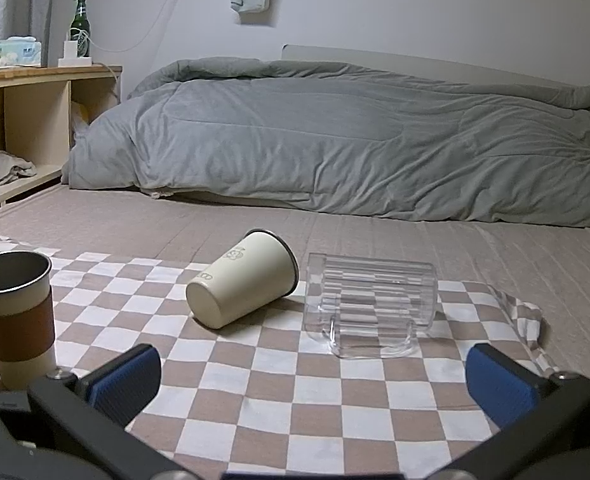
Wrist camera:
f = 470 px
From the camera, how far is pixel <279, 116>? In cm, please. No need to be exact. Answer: Approximately 122 cm.
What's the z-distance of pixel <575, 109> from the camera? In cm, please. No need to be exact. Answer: Approximately 135 cm.
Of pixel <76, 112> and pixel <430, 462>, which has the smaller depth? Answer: Pixel <430, 462>.
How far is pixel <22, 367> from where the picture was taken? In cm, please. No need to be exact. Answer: Approximately 34 cm.
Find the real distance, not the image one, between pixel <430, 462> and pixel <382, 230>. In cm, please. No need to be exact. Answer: Approximately 77 cm.
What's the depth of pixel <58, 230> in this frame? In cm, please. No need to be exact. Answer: Approximately 88 cm.
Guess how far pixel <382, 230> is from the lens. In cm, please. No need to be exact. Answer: Approximately 105 cm.
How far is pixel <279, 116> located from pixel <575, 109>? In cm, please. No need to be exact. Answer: Approximately 99 cm.
